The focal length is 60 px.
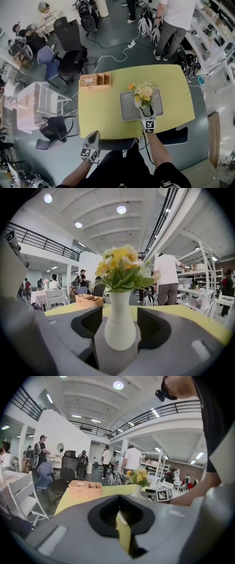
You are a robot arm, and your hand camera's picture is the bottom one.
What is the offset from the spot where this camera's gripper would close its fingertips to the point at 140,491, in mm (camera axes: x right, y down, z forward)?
(176, 131, 309)

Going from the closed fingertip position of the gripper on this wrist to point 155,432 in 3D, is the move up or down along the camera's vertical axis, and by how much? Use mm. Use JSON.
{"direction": "up", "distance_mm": 1376}

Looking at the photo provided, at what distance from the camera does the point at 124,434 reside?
2793mm

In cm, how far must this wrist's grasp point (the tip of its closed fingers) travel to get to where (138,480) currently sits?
33.6

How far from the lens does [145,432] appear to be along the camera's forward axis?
5.902 ft

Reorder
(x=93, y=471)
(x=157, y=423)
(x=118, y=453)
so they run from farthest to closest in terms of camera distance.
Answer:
1. (x=118, y=453)
2. (x=93, y=471)
3. (x=157, y=423)

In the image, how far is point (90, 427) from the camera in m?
3.359

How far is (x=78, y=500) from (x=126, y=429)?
13.244ft

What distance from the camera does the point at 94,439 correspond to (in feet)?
12.013

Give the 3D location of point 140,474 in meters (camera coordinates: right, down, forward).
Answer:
(0.170, 0.042, 0.403)

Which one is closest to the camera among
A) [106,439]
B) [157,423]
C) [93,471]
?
[157,423]

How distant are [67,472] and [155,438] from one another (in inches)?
136.20

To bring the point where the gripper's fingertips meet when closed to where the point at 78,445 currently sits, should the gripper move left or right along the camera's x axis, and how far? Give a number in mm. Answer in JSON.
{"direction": "left", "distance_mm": 1909}

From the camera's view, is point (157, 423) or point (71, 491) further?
point (157, 423)

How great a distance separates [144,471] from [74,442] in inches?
120.76

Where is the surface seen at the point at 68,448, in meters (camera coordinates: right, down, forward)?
(-2.289, -0.915, 1.982)

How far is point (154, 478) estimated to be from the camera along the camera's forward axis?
1669 millimetres

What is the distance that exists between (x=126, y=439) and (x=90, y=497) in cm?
310.3

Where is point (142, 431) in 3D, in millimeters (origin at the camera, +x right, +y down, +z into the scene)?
(985, -1547, 1937)

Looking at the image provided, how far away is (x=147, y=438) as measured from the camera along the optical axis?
9.045ft

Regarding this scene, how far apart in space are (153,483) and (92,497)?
1.879 m

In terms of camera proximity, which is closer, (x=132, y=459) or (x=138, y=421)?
(x=132, y=459)

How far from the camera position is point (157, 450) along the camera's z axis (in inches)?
121.58

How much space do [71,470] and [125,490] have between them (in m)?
1.234

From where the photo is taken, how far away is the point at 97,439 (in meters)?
3.811

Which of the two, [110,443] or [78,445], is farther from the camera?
[110,443]
